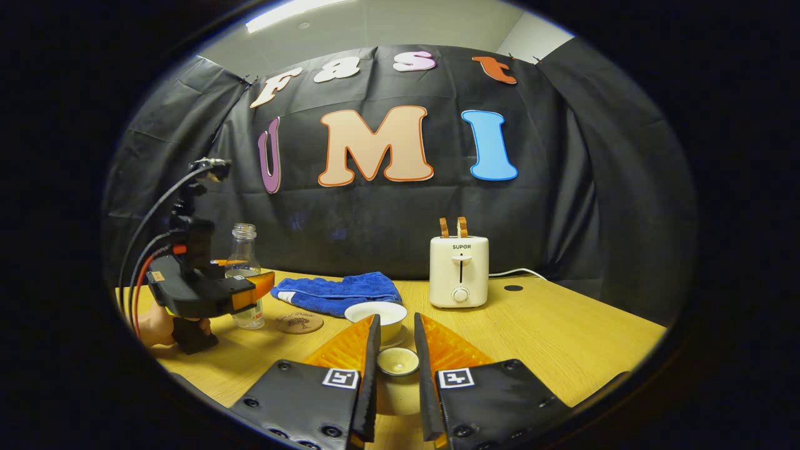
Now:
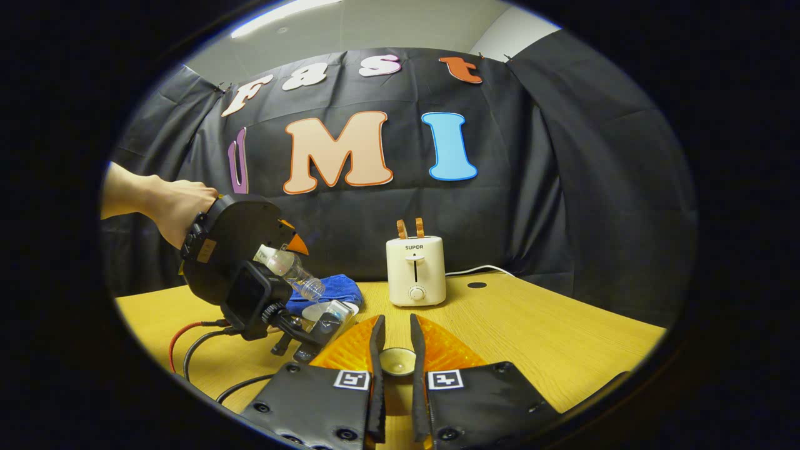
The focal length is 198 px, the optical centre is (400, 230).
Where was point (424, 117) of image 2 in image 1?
[463, 115]
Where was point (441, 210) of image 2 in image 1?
[481, 210]
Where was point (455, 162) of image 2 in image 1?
[496, 162]
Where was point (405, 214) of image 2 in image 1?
[445, 212]
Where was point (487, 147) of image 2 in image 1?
[526, 148]
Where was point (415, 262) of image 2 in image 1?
[461, 262]
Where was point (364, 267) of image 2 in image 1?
[400, 265]
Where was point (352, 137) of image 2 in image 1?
[391, 131]
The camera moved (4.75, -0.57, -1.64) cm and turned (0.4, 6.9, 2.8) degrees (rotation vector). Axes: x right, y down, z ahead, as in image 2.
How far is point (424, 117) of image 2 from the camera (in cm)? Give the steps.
Match in image 1: (463, 115)
Lens distortion: too large to triangulate
Estimated depth ≈ 61.6 cm
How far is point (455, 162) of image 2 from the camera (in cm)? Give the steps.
Match in image 1: (496, 162)
Lens distortion: too large to triangulate
Estimated depth ≈ 61.6 cm
